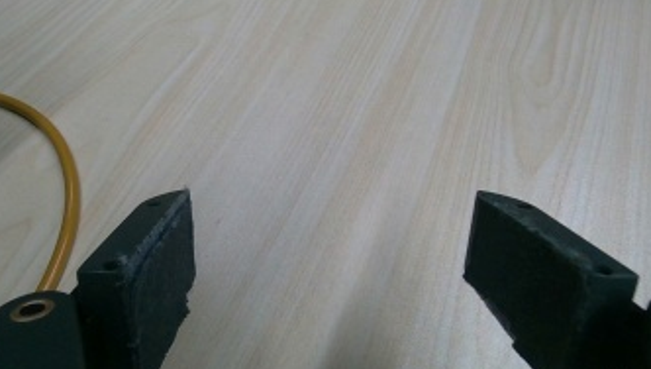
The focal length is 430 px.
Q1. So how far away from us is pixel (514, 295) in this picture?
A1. About 3.4 inches.

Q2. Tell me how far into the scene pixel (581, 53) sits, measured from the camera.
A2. About 8.4 inches.

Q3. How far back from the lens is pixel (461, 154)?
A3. About 7.0 inches.

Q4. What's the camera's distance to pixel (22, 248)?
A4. About 5.7 inches.

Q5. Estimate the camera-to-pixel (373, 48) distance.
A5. About 8.3 inches.

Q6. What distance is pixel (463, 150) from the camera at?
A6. About 7.0 inches.

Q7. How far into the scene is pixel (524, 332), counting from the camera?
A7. About 3.3 inches.

